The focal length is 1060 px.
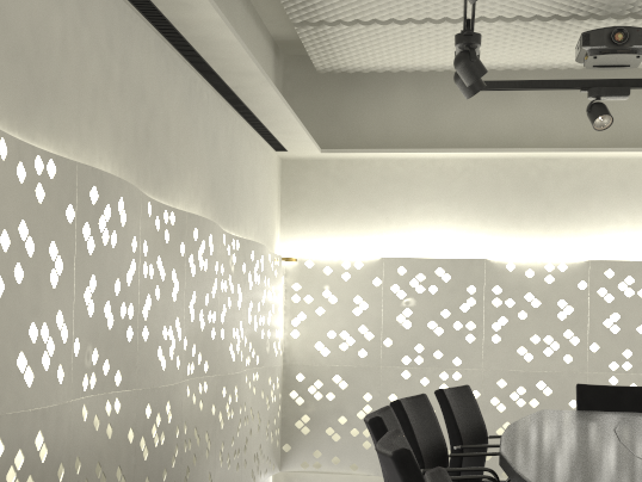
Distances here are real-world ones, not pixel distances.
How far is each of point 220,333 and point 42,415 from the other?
2088mm

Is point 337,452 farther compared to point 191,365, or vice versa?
point 337,452

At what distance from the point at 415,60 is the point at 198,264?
236cm

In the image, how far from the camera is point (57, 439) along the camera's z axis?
2.70 m

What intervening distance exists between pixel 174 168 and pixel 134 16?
704 millimetres

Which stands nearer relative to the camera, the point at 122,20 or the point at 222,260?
the point at 122,20

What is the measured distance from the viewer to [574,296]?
6.19 m

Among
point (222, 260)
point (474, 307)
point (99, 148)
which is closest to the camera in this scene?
point (99, 148)

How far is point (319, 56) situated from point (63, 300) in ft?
11.5

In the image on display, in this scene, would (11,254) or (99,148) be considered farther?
(99,148)

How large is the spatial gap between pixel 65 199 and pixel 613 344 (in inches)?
163

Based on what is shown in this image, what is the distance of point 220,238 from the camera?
464 cm

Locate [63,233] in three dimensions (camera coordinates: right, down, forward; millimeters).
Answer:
(-682, -20, 2791)

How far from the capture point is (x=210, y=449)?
4.48 m

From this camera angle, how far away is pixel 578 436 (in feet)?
10.7

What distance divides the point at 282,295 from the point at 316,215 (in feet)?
1.86

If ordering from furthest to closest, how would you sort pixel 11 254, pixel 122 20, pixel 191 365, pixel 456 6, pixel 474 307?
pixel 474 307 > pixel 456 6 > pixel 191 365 > pixel 122 20 > pixel 11 254

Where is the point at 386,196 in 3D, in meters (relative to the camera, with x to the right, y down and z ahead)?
(0.40, -0.27, 6.51)

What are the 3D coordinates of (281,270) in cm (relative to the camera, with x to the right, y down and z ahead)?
(-24, 18, 632)

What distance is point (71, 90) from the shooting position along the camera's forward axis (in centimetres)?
301

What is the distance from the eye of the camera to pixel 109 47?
3339mm

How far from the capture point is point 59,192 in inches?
109

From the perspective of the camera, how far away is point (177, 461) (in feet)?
12.9
